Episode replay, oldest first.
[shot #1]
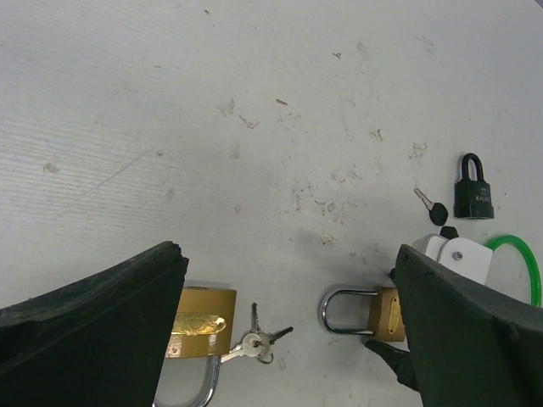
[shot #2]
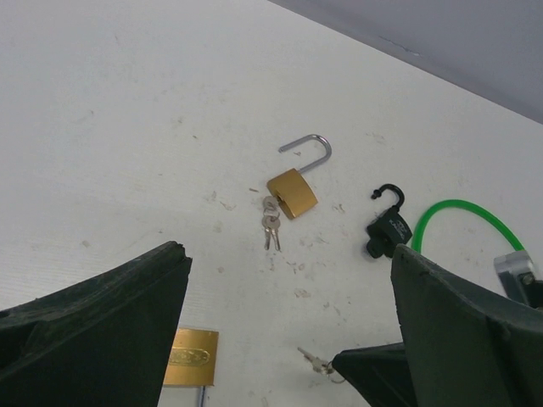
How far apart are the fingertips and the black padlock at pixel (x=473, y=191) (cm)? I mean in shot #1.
39.3
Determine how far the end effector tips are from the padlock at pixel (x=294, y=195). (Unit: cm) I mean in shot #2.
31.9
